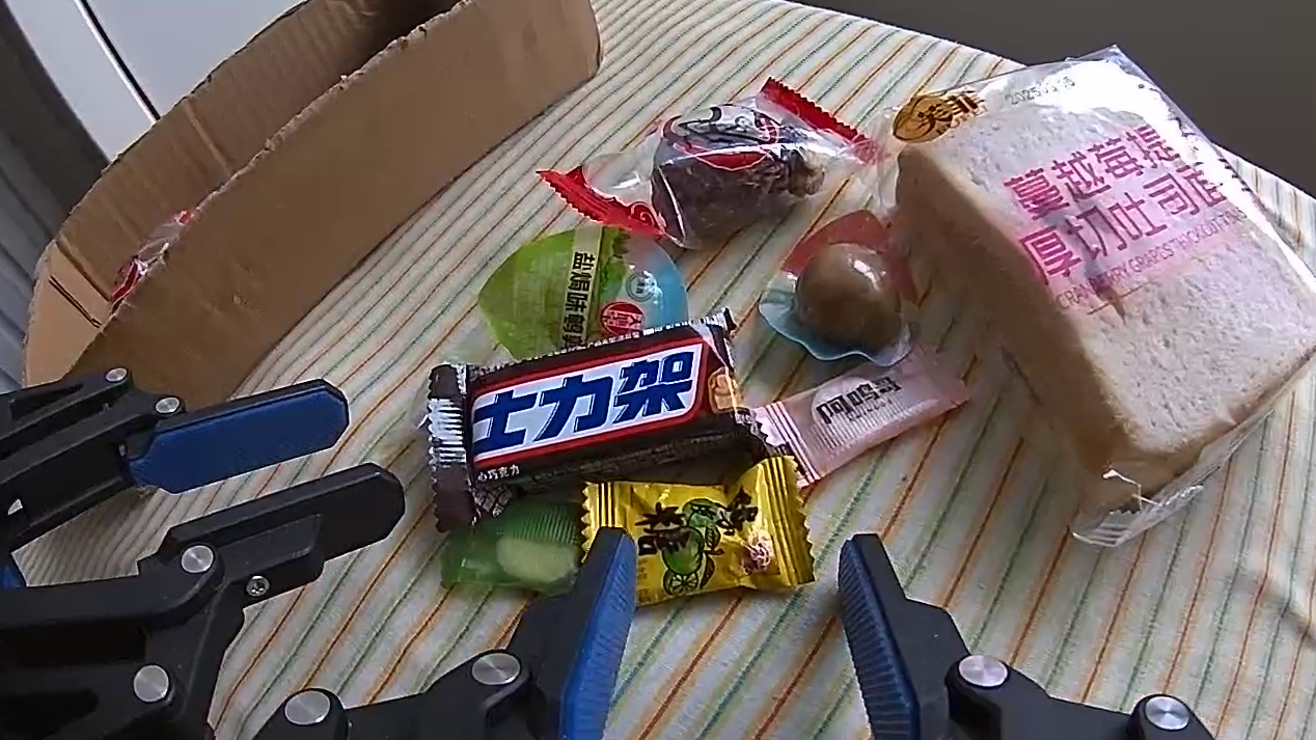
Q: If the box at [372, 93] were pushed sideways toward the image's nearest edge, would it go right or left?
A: left
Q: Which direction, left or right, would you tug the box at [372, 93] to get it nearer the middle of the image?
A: right
